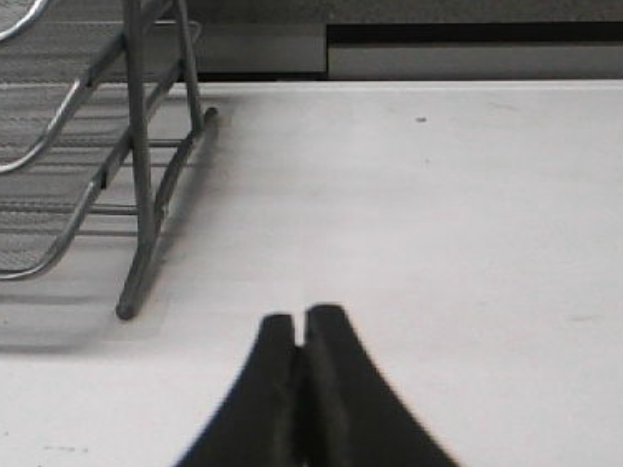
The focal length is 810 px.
From the camera, how far is point (451, 399) in cm? Just the number. Answer: 39.0
Pick the farther one: point (304, 353) or point (120, 207). Answer: point (120, 207)
How far does point (163, 182) sit from point (441, 338) in cm? Just the number. Answer: 21.4
